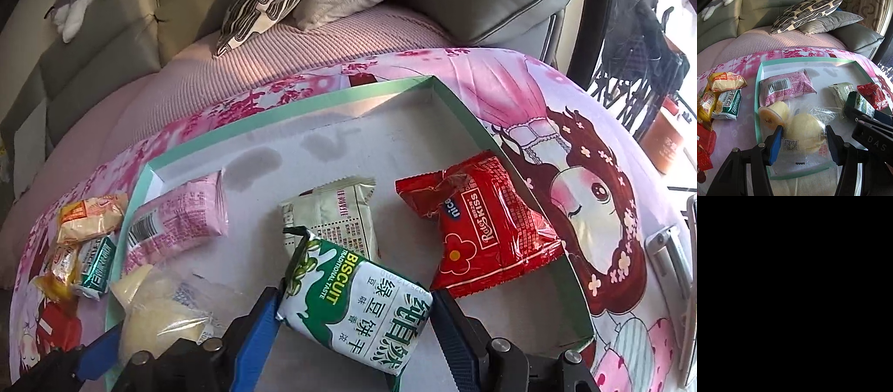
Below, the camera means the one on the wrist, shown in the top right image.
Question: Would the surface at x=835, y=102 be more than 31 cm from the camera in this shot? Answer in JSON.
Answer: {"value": false}

